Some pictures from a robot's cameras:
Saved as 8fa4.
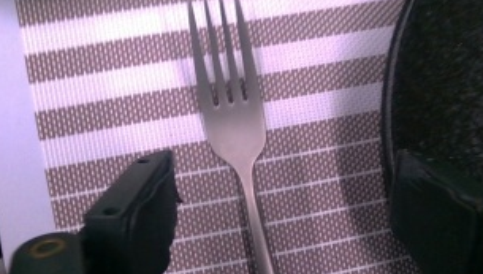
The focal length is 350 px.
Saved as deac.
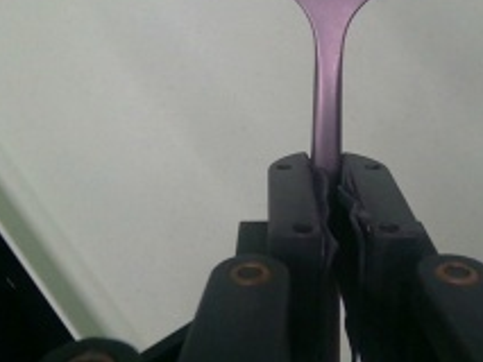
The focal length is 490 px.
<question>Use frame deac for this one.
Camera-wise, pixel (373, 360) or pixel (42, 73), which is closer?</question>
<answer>Pixel (373, 360) is closer to the camera.</answer>
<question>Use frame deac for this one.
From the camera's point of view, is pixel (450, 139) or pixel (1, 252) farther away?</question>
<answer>That would be pixel (1, 252).</answer>
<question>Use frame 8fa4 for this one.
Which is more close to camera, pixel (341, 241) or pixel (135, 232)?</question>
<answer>That's pixel (135, 232).</answer>
